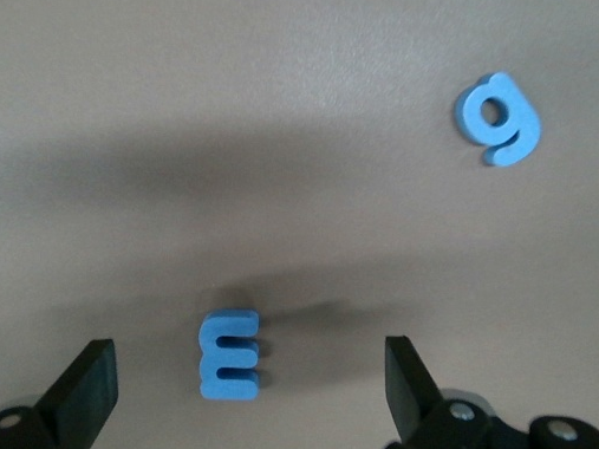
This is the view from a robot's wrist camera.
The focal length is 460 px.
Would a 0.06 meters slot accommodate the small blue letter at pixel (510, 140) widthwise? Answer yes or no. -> yes
